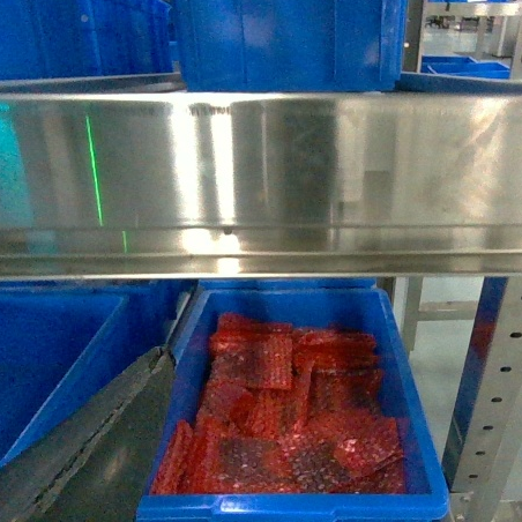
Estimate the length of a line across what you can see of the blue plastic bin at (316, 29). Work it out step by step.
Physical size: about 32.2 cm
Endpoints: (177, 29), (403, 29)
Size in the image = 403 - 177 = 226 px
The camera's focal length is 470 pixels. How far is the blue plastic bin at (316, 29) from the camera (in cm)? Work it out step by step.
Depth = focal length * physical size / size in the image = 470 * 32.2 / 226 = 67.0 cm
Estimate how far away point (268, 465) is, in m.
0.590
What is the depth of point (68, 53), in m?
0.631
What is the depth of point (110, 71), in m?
0.753
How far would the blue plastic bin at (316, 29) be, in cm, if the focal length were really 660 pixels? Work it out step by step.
Depth = focal length * physical size / size in the image = 660 * 32.2 / 226 = 94.0 cm
